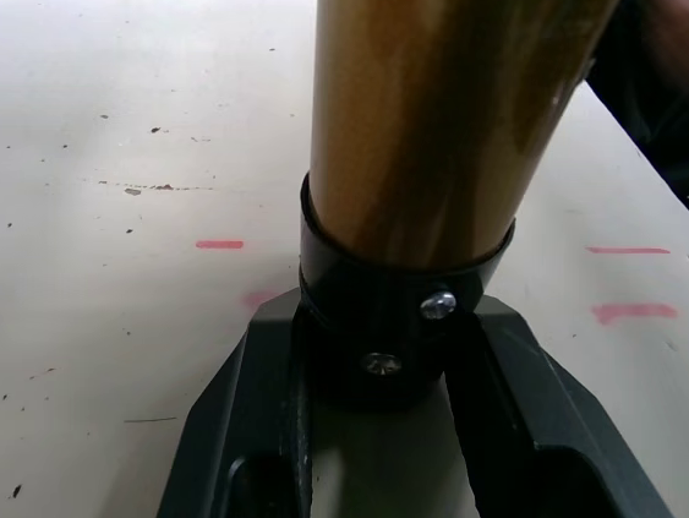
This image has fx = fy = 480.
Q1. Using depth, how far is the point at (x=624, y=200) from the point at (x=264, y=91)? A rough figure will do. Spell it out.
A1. Twelve centimetres.

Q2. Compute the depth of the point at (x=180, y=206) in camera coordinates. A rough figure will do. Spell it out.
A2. Thirteen centimetres.

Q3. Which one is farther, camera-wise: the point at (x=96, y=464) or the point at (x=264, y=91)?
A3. The point at (x=264, y=91).

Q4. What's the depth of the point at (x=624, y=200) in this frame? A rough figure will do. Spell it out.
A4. Fifteen centimetres.

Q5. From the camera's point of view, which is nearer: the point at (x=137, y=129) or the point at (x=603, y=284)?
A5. The point at (x=603, y=284).

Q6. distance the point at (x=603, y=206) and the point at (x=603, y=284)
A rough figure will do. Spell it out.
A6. Three centimetres.

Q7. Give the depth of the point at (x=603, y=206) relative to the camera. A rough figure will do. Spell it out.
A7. Fourteen centimetres.

